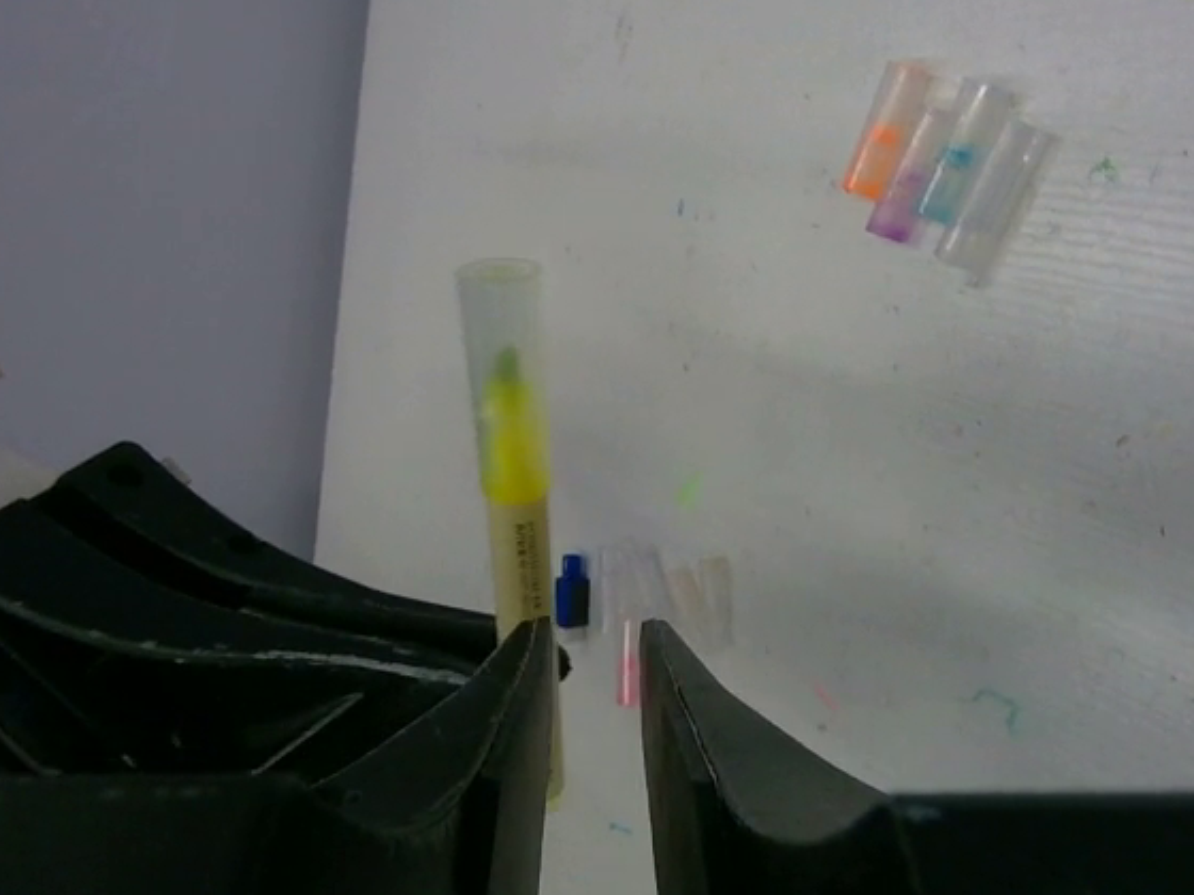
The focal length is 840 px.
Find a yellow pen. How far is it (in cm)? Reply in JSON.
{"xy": [502, 288], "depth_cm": 12.6}
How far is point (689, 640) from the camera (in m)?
0.34
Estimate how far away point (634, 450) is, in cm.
36.0
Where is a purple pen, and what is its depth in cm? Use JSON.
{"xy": [894, 220], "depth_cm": 25.9}
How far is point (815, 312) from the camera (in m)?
0.28
